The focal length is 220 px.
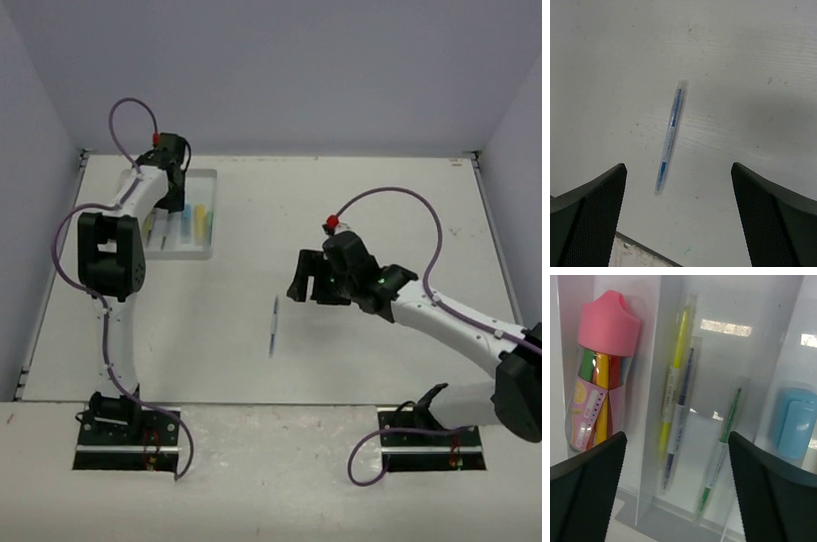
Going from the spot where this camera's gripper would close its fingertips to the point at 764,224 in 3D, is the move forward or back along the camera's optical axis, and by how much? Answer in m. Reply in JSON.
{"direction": "back", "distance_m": 0.057}

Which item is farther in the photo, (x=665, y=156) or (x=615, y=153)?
(x=615, y=153)

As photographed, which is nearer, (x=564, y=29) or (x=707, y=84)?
(x=707, y=84)

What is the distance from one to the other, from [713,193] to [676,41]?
183mm

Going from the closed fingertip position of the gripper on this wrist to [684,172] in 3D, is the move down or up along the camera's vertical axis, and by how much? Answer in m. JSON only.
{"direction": "down", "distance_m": 0.029}

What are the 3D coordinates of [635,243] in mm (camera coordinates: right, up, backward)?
(-77, -176, -342)

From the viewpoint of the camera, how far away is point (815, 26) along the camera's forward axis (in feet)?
0.624

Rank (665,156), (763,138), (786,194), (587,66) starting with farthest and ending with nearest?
(587,66)
(665,156)
(763,138)
(786,194)

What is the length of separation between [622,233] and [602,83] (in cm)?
23.9

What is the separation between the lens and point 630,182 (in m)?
0.320

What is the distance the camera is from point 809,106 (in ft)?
0.668

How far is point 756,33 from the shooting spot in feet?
0.692

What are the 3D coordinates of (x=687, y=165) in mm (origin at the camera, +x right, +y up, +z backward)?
(5, -40, -272)

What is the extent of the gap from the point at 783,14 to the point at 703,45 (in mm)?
79

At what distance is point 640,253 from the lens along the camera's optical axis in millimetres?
334

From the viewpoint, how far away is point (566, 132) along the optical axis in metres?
0.360

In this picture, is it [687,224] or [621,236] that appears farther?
[621,236]

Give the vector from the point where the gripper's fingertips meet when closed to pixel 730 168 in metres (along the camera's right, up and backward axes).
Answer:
(0.056, -0.020, -0.100)

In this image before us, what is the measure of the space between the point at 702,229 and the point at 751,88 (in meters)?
0.185

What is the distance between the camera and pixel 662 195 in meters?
0.299

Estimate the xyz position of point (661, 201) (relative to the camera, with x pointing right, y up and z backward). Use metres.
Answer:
(-0.031, -0.095, -0.302)

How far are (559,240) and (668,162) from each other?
217 mm

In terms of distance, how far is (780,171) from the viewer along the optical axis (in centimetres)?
22.6

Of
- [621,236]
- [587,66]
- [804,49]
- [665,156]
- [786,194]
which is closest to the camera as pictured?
[786,194]

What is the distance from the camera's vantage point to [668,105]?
267 millimetres

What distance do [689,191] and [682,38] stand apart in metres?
0.183

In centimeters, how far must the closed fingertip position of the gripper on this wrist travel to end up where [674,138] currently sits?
12.4
